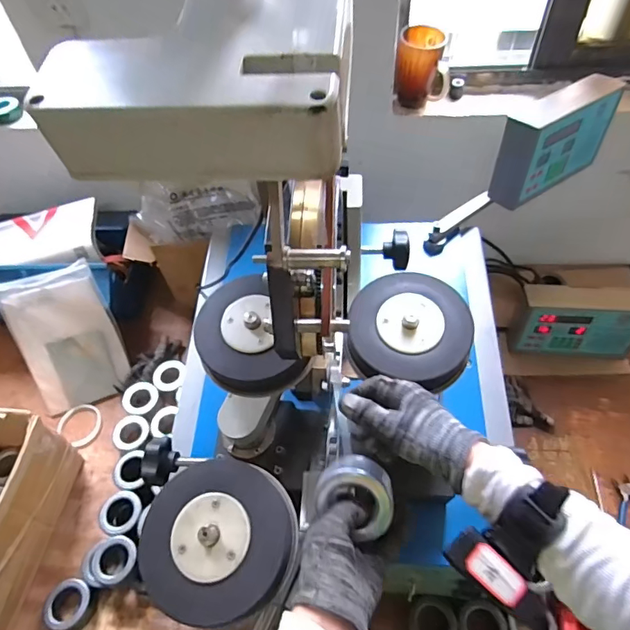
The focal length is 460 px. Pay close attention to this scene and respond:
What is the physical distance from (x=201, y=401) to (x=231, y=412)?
153mm

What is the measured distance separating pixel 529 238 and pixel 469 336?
660 millimetres

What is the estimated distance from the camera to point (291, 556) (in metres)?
0.417

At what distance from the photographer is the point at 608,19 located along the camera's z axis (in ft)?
2.617

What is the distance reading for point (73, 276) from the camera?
0.875 metres

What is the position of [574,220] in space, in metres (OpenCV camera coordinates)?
(0.550, -0.199, 0.978)

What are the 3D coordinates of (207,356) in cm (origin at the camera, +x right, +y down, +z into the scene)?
(-11.5, 4.4, 49.1)

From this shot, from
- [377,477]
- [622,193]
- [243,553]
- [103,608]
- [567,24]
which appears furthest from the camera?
[622,193]

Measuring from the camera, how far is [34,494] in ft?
2.340

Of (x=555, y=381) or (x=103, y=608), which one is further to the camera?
(x=555, y=381)

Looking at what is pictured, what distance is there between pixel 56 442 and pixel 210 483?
0.496 m

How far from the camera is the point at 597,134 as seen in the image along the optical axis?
787 millimetres

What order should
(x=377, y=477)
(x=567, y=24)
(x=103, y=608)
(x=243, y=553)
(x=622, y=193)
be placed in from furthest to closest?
1. (x=622, y=193)
2. (x=567, y=24)
3. (x=103, y=608)
4. (x=377, y=477)
5. (x=243, y=553)

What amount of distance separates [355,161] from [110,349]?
608 mm

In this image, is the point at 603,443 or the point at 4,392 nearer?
the point at 603,443

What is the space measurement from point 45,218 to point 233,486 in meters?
0.835

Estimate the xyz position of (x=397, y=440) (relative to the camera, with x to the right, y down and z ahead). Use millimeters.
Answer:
(69, 105, 386)

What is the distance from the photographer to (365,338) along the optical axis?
48.8 cm

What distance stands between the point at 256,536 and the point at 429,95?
30.83 inches

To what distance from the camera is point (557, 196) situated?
97.6 cm

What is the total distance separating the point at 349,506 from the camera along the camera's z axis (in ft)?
1.355

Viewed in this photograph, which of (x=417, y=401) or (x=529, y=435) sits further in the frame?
(x=529, y=435)

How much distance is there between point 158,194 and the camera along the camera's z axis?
0.910m
